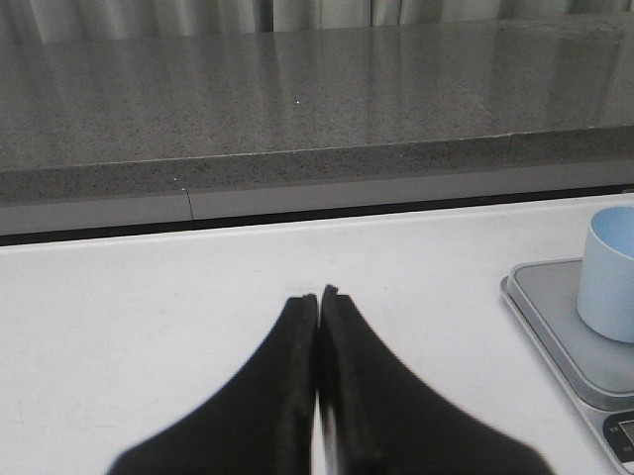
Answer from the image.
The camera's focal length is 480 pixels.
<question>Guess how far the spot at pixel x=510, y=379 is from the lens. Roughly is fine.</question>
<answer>39 centimeters.</answer>
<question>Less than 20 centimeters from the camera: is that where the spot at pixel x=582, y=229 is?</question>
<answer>No.</answer>
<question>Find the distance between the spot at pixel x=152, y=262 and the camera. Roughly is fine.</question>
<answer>53 centimeters.</answer>
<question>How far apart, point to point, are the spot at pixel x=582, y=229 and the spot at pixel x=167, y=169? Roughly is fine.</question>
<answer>47 centimeters.</answer>
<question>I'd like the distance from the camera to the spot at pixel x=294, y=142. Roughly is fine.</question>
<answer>56 centimeters.</answer>
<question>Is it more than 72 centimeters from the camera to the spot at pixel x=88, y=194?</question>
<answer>No.</answer>
